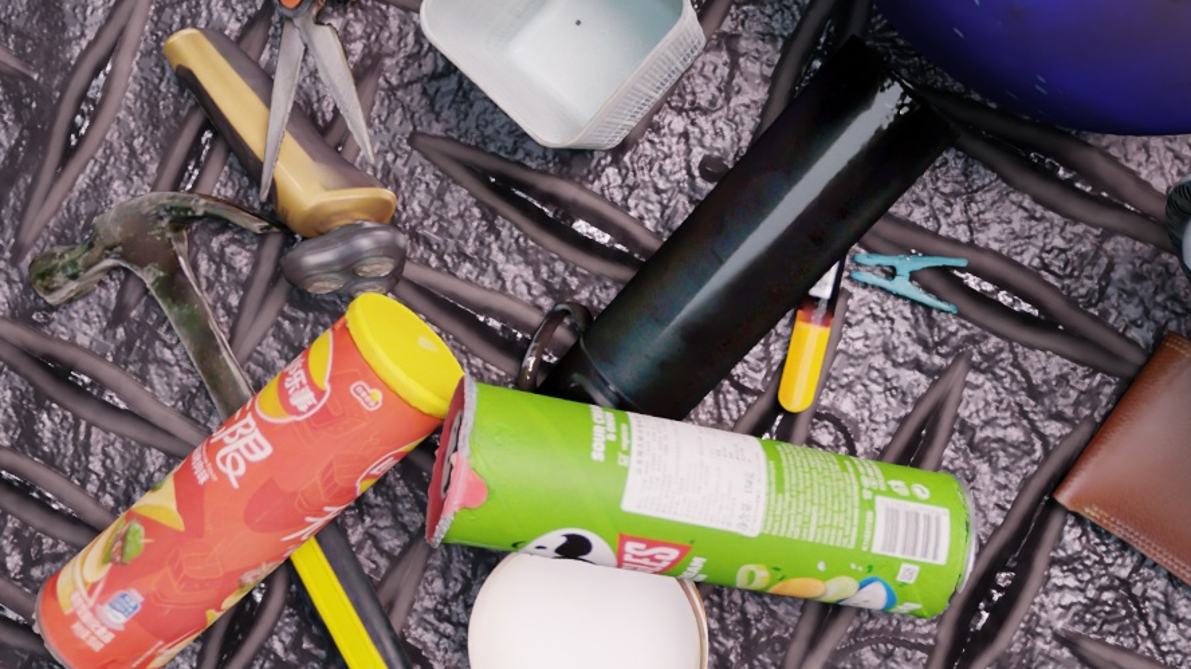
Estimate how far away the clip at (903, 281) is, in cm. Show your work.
Edge pixels: (847, 277), (967, 262)
True span across the line of sight ≈ 5.9 cm
Span in pixels = √((967 - 847)² + (277 - 262)²) = 121 px
Focal length ≈ 1230 px
Depth = focal length · true span / span in pixels = 1230 · 5.9 / 121 = 60.0 cm
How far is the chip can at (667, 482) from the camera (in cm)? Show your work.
Edge pixels: (436, 457), (973, 541)
True span across the line of sight ≈ 24.0 cm
Span in pixels = √((973 - 436)² + (541 - 457)²) = 544 px
Depth = focal length · true span / span in pixels = 1230 · 24.0 / 544 = 54.3 cm
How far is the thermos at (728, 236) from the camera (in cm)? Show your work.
Edge pixels: (906, 83), (602, 407)
True span across the line of sight ≈ 21.0 cm
Span in pixels = √((906 - 602)² + (407 - 83)²) = 444 px
Depth = focal length · true span / span in pixels = 1230 · 21.0 / 444 = 58.2 cm
